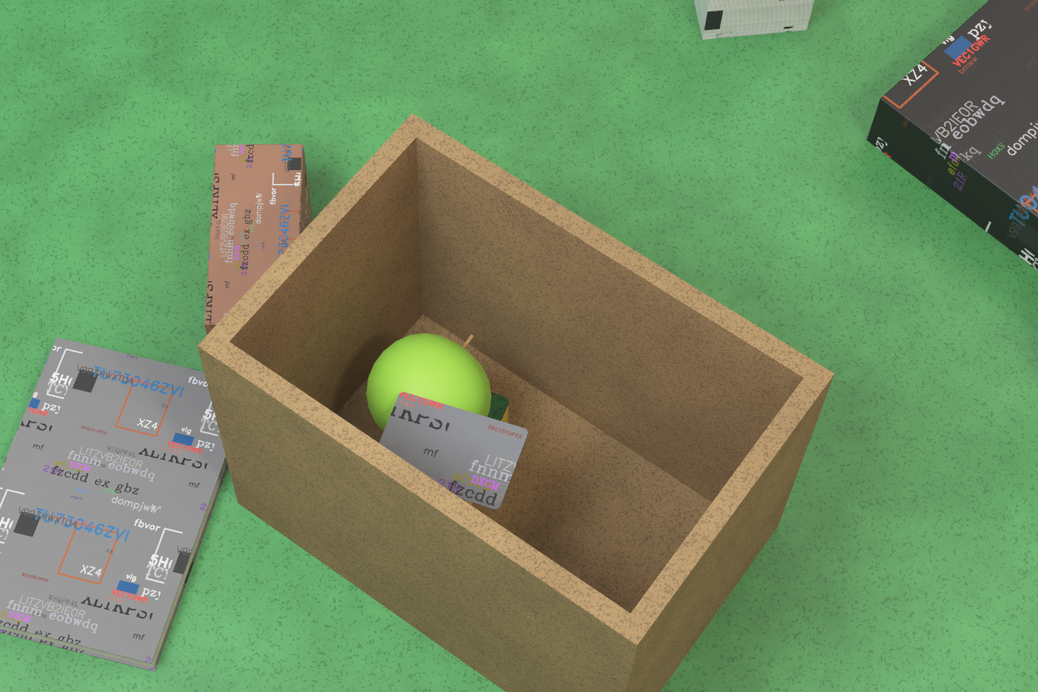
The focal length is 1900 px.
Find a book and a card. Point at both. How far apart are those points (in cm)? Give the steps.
Book: pixel (106, 502), depth ~ 124.5 cm
Card: pixel (455, 447), depth ~ 115.8 cm
Gap across the image ~ 23.5 cm
Depth gap = 124.5 - 115.8 = 8.7 cm
Straight-line distance = sqrt(gap across the image**2 + depth gap**2) = sqrt(23.5**2 + 8.7**2) = 25.1 cm
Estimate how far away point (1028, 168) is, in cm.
134.5
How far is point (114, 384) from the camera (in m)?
1.286
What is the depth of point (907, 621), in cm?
123.7
